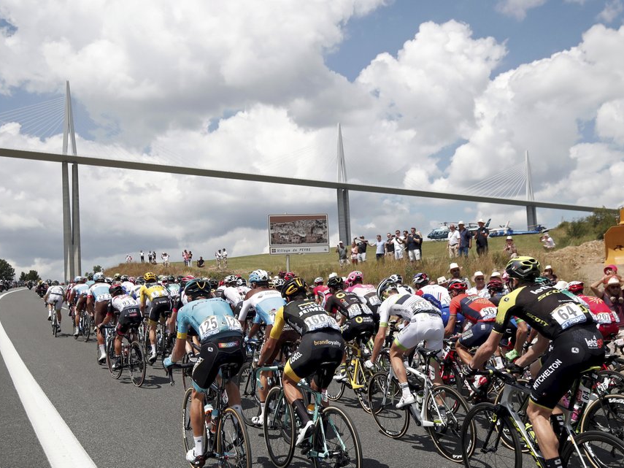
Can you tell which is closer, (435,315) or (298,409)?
(298,409)

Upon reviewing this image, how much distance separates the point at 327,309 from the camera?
27.6 ft

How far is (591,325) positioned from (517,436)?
1.13 m

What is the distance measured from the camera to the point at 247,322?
10.8 metres

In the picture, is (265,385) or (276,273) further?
(276,273)

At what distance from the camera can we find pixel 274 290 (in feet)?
27.5

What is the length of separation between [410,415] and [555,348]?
268cm

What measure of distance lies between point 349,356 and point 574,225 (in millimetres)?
34368

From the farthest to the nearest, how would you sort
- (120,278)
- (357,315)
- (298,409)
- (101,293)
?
(120,278), (101,293), (357,315), (298,409)

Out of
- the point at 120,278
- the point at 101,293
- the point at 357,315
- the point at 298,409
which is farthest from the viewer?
the point at 120,278

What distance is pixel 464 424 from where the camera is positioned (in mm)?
5103

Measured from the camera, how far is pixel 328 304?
838cm

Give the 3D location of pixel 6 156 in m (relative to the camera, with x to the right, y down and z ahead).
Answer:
(-33.28, -8.41, 60.81)

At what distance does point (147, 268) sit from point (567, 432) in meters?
48.0

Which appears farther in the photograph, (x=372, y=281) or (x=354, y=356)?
(x=372, y=281)

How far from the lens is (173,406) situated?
8134 mm

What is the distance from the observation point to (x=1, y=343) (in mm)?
15046

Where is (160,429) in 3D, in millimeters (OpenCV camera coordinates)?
(-1875, 2417, 6891)

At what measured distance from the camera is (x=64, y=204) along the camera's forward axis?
5702 centimetres

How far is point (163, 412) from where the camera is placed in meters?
7.73

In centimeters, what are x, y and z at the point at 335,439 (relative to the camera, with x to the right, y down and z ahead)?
(20, 179, 484)

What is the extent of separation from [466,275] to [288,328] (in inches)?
564

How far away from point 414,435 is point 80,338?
12717 millimetres
